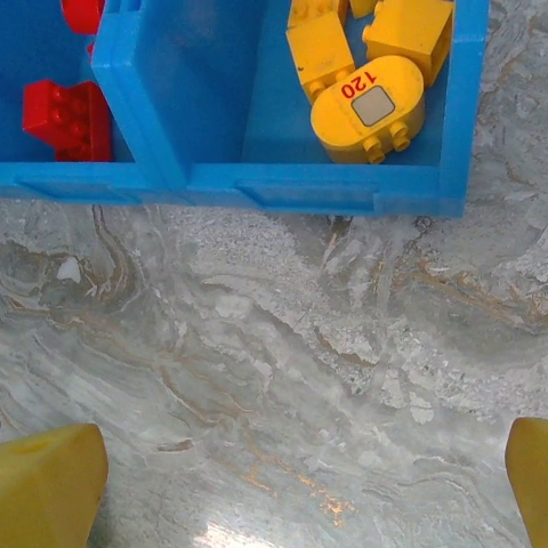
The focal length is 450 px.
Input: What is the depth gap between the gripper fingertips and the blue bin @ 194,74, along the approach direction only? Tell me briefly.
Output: Approx. 7.3 in.
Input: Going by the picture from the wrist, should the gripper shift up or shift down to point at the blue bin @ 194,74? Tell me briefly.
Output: Up, in its own frame.
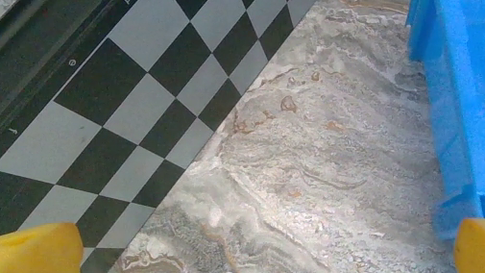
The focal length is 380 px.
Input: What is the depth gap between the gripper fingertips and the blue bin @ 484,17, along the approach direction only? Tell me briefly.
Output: Approx. 9.1 in.
